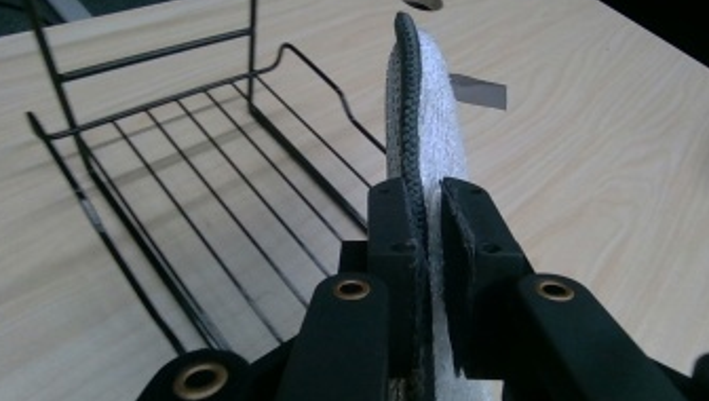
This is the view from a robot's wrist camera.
Query: Which is the far one, the point at (x=66, y=319) or the point at (x=361, y=281)? Reply in plain English.
Result: The point at (x=66, y=319) is more distant.
Query: Which is closer to the camera if you compare the point at (x=36, y=323) and the point at (x=577, y=228)? Reply in plain English.
Result: Looks like the point at (x=36, y=323).
Query: Can you tell how far the point at (x=11, y=359) is from the camera (mm)? No need to be exact. Reply in plain English.
Result: 203 mm, roughly.
Query: Which sits in front relative to the camera, the point at (x=174, y=334) or the point at (x=625, y=83)? Reply in plain English.
Result: Pretty sure it's the point at (x=174, y=334).
Query: Say how far the point at (x=625, y=83) is from the point at (x=361, y=281). Answer in mm. No need to be exact. Reply in plain English.
Result: Estimated: 487 mm.
Query: What's the distance between the point at (x=36, y=323) and the point at (x=66, y=319) (mm)? No need to be exact. Reply in plain English.
Result: About 11 mm apart.
